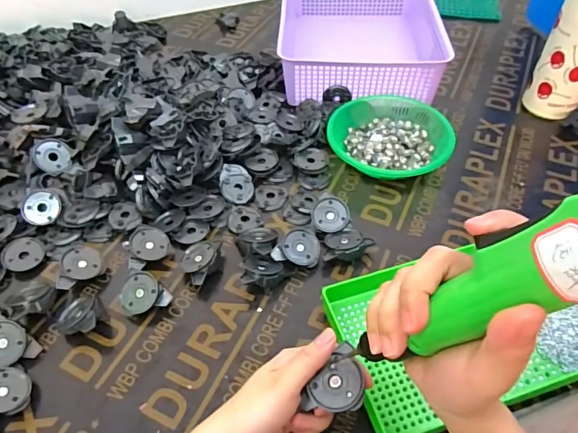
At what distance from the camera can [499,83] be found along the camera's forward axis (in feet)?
2.374

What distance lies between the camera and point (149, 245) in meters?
0.497

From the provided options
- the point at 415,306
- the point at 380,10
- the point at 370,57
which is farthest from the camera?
the point at 380,10

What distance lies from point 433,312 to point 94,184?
45.8cm

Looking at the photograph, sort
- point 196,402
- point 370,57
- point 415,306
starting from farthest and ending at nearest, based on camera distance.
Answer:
point 370,57 → point 196,402 → point 415,306

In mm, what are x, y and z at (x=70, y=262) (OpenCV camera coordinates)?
(-236, 50, 476)

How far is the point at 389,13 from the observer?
34.63 inches

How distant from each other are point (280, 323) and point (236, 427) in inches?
5.83

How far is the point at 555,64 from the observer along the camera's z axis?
0.607 m

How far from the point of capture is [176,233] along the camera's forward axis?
520 millimetres

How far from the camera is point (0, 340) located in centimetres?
42.1

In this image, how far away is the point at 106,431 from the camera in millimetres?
382

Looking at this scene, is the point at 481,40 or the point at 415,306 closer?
the point at 415,306

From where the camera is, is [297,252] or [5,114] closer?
[297,252]

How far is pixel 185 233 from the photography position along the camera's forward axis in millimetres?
524

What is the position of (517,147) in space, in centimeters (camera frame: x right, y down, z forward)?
(32.2, -9.8, 62.3)

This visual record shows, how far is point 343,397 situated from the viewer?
327 millimetres

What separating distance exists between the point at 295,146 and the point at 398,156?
14.0 centimetres

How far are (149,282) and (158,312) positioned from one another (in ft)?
0.107

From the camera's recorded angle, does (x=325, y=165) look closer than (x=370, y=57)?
Yes

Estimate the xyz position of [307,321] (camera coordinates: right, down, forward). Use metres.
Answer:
(0.019, 0.107, 0.451)

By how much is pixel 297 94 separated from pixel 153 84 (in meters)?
0.213

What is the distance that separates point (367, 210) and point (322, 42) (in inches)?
16.84
